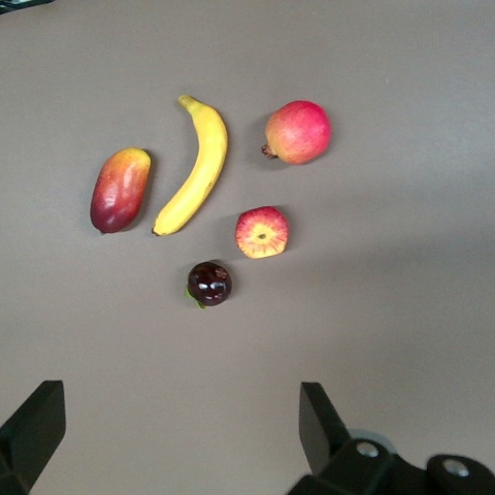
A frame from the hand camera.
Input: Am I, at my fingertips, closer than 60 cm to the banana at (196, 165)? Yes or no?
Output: yes
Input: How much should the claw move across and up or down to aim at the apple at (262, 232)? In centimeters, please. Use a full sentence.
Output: Centering the claw on the apple at (262, 232) means moving it 7.8 cm to the right and 5.7 cm up.
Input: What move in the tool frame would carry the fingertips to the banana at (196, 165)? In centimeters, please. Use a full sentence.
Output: The TCP reaches the banana at (196, 165) after a tool-frame translation of 0.5 cm to the left, 14.3 cm up and 37.3 cm forward.
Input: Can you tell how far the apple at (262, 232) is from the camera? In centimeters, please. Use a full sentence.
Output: The apple at (262, 232) has a depth from the camera of 49.6 cm.
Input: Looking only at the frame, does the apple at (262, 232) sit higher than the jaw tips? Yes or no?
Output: Yes.
